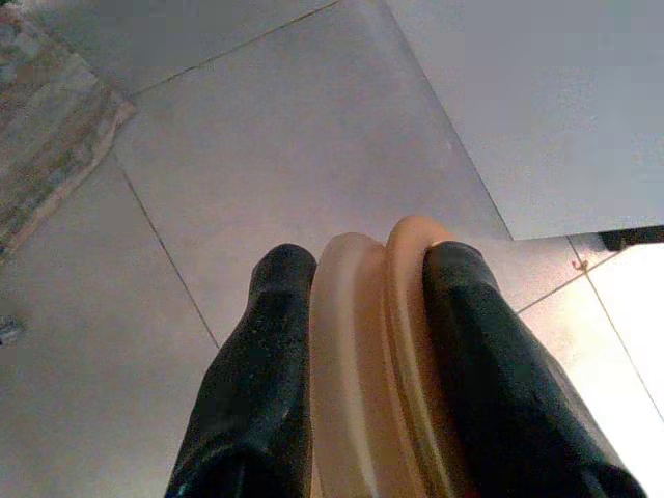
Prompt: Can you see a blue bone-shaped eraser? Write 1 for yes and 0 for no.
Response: 0

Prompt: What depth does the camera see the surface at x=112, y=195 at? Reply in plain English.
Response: 64.8 centimeters from the camera.

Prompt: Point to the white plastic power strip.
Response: I don't see any white plastic power strip in this image.

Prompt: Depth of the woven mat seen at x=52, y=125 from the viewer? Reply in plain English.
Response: It's about 63.0 centimeters away.

